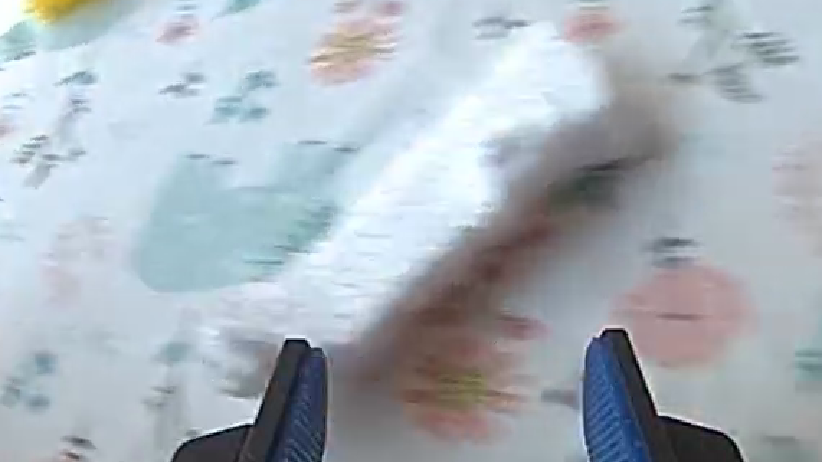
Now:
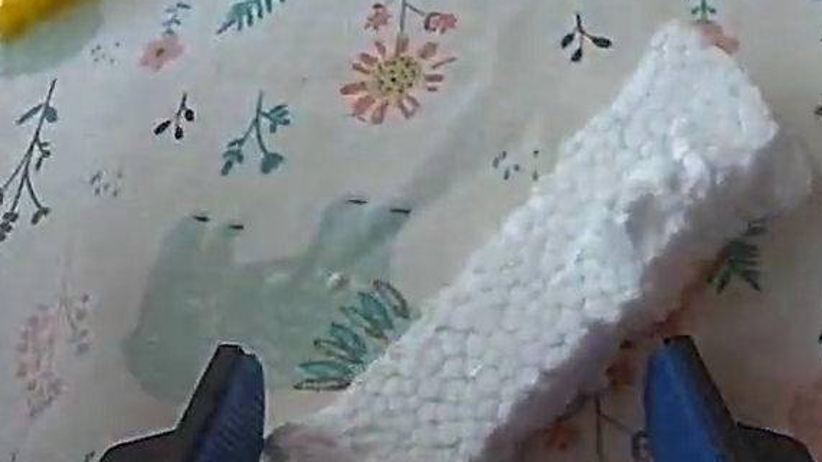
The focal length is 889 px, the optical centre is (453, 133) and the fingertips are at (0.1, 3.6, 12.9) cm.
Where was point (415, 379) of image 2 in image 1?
[331, 269]
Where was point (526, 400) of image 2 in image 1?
[404, 283]
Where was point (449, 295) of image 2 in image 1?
[362, 209]
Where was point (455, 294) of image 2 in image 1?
[367, 208]
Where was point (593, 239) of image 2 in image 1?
[468, 170]
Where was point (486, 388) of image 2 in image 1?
[377, 275]
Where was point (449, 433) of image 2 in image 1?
[348, 307]
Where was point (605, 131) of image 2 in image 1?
[488, 93]
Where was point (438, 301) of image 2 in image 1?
[354, 213]
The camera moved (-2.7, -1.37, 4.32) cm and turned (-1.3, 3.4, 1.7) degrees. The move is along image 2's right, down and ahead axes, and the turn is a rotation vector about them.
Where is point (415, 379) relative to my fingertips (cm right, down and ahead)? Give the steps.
Match in image 1: (331, 269)
Lens distortion: small
Corrected for the turn = (331, 269) rotated by (1.3, -3.4, -1.7) degrees = (281, 254)
Shift in x = 281 − 415 = -134 px
Pixels from centre = 281 − 453 = -172 px
Depth = (focal length × move right − pixels from centre × move ahead) ÷ shift = (889 × (-2.7) − (-172) × 4.32) ÷ (-134) = (-2400.3 − (-743.04)) ÷ (-134) = -1657.26 ÷ (-134) = 12.4 cm
Right of the camera = (x − centre x) × depth ÷ focal length = (415 − 453) × 12.4 ÷ 889 = -0.5 cm
Down from the camera = (y − centre y) × depth ÷ focal length = (379 − 133) × 12.4 ÷ 889 = 3.4 cm
Offset = (right, down, depth) − fingertips = (-0.5, 3.4, 12.4) − (0.1, 3.6, 12.9) = (-0.6, -0.2, -0.5) cm
Between the fingers? yes
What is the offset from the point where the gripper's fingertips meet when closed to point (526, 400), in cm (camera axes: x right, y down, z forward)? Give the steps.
Match in image 1: (404, 283)
Lens distortion: small
Corrected for the turn = (404, 283) rotated by (1.3, -3.4, -1.7) degrees = (355, 265)
Shift in x = 355 − 526 = -171 px
Pixels from centre = 355 − 453 = -98 px
Depth = (focal length × move right − pixels from centre × move ahead) ÷ shift = (889 × (-2.7) − (-98) × 4.32) ÷ (-171) = (-2400.3 − (-423.36)) ÷ (-171) = -1976.94 ÷ (-171) = 11.6 cm
Right of the camera = (x − centre x) × depth ÷ focal length = (526 − 453) × 11.6 ÷ 889 = 1.0 cm
Down from the camera = (y − centre y) × depth ÷ focal length = (400 − 133) × 11.6 ÷ 889 = 3.5 cm
Offset = (right, down, depth) − fingertips = (1.0, 3.5, 11.6) − (0.1, 3.6, 12.9) = (0.9, -0.1, -1.3) cm
Between the fingers? yes
